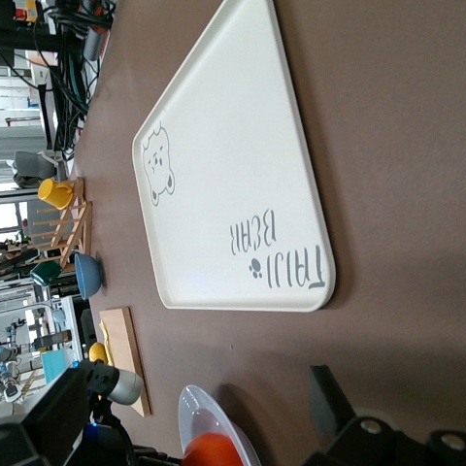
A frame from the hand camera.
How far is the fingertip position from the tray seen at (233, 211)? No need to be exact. About 23 centimetres from the tray seen at (233, 211).
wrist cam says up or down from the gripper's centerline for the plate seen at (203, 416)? Direction: down.
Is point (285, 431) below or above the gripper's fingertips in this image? Point (285, 431) appears below the gripper's fingertips in the image.
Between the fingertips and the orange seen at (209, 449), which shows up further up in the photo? In the photo, the fingertips appear further up.
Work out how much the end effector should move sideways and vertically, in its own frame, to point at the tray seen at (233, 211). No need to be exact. The gripper should go 2 centimetres right and 6 centimetres up.
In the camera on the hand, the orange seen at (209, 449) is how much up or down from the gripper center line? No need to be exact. About 22 centimetres down.
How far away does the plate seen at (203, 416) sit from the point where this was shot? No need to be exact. Approximately 47 centimetres.
